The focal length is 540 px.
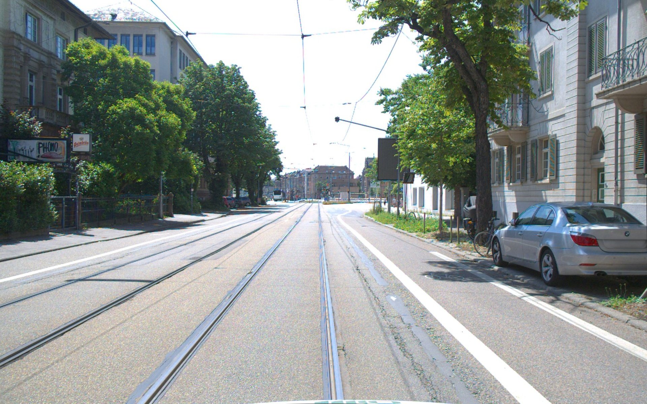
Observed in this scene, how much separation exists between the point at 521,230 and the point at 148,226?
2336cm

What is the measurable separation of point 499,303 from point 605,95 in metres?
10.2

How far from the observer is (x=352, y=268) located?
1200cm

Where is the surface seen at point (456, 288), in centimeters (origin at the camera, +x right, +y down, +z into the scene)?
(226, 151, 961)

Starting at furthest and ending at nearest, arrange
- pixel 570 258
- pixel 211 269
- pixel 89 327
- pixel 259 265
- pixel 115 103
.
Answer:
pixel 115 103, pixel 259 265, pixel 211 269, pixel 570 258, pixel 89 327

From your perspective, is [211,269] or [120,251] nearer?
[211,269]

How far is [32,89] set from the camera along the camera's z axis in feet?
105

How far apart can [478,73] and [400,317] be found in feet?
31.7

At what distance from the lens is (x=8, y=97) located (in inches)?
1145

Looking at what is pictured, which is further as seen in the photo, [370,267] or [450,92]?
[450,92]

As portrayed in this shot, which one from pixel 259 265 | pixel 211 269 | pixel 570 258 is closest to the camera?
pixel 570 258

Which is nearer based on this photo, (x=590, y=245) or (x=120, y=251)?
(x=590, y=245)

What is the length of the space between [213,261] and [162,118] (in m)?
20.3

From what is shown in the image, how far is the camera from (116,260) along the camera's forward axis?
1397cm

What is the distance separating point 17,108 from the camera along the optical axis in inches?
1155

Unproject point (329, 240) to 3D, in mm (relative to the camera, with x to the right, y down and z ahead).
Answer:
(38, 1471, 20208)

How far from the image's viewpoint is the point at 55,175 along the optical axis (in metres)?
24.0

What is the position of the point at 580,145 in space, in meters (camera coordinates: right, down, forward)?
(8.90, -1.80, 19.22)

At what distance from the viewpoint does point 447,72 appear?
55.4 ft

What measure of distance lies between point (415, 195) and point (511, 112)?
38.0m

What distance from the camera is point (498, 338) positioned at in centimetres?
620

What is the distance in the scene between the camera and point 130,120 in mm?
30125

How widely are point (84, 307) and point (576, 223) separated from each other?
8.10m
